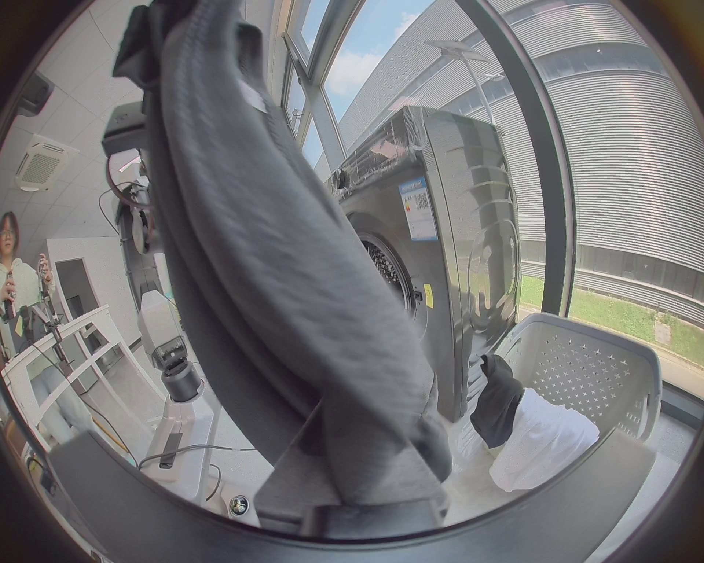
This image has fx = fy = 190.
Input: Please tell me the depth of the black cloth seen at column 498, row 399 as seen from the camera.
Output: 24.3cm
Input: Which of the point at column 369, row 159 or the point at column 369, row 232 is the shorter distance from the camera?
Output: The point at column 369, row 159
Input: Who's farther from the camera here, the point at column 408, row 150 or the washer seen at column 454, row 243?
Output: The washer seen at column 454, row 243
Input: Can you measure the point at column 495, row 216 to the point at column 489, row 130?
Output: 21.8cm
